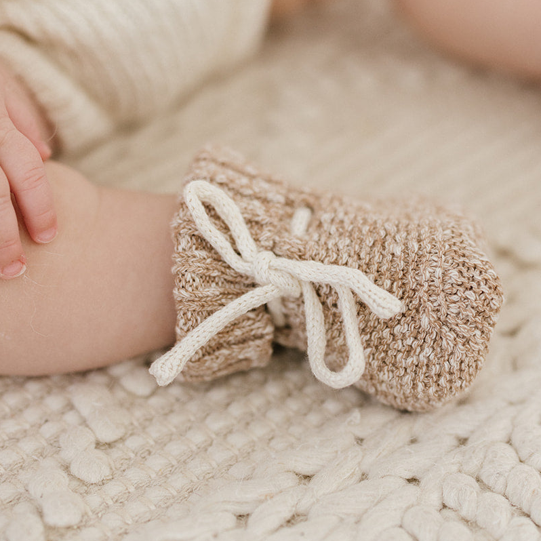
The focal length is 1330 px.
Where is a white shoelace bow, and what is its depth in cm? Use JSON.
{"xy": [276, 289], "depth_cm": 38.9}
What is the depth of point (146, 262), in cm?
40.5
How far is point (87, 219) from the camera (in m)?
0.41
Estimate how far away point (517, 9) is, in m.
0.49
